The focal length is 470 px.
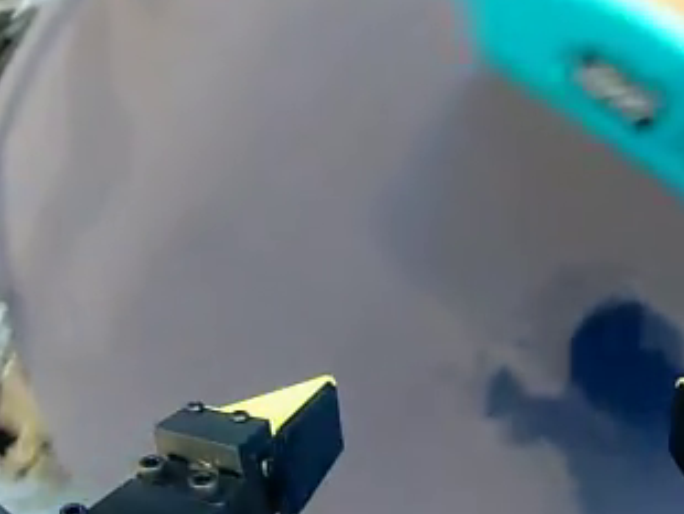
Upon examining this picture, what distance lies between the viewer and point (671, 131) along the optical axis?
0.18 m

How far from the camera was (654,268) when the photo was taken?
0.24 meters

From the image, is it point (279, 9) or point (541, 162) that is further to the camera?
point (279, 9)

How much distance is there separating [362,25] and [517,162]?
0.18 meters

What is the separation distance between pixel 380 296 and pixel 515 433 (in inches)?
5.01

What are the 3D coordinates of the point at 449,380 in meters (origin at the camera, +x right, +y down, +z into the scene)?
(0.066, 0.081, 0.290)

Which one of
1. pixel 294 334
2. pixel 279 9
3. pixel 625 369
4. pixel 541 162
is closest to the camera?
pixel 625 369

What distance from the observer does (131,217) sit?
1.493 feet

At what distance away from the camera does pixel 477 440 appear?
278 millimetres

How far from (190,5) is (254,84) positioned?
18.9 cm

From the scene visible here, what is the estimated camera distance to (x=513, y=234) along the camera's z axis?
0.28 m

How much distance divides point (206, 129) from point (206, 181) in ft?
0.17

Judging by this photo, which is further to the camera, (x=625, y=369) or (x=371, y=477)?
(x=371, y=477)

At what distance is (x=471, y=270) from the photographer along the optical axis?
0.29 m

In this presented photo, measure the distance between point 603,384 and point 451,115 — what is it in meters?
0.21

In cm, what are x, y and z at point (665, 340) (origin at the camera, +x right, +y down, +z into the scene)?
(19.1, 5.6, 22.9)

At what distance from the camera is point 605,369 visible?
0.24 m

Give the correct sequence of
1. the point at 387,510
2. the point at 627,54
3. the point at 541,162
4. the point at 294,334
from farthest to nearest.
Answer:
the point at 294,334 → the point at 387,510 → the point at 541,162 → the point at 627,54

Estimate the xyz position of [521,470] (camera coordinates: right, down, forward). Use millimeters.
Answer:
(105, 141, 262)

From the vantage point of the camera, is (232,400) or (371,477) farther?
(232,400)

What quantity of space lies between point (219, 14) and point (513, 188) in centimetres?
36.8

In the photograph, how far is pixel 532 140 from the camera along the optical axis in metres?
0.28

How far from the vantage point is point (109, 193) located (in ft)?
1.58
